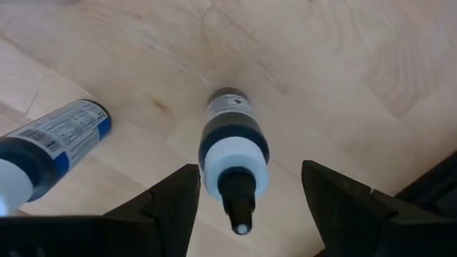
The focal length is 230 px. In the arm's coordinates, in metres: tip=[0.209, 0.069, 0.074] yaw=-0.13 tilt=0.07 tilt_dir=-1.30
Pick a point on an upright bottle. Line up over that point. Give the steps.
Upright bottle: pixel (232, 154)
Spot straight below the gripper: (251, 169)
Offset right in the picture ~ -0.009 m
Offset up in the picture ~ 0.017 m
Picture right, in the arm's axes = (cos(yaw), sin(yaw)) = (cos(-0.13), sin(-0.13)) = (0.992, -0.130)
Picture up, in the arm's axes = (-sin(yaw), cos(yaw)) = (0.130, 0.992)
Move = offset right * picture right + offset up * picture up = -0.009 * (0.992, -0.130) + 0.017 * (0.130, 0.992) = (-0.007, 0.018) m
Target = tip + move = (0.209, 0.069) + (-0.007, 0.018) = (0.202, 0.087) m
Length of the move = sqrt((-0.007)**2 + 0.018**2) = 0.019 m
Lined up before moving (within 0.02 m)? 0.019 < 0.02, so yes
